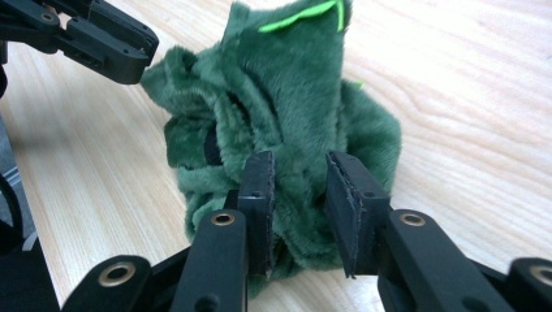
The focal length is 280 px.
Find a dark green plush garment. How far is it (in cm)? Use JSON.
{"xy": [259, 90], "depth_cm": 12.8}
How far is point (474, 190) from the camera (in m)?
0.158
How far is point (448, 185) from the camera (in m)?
0.162
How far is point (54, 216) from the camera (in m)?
0.202
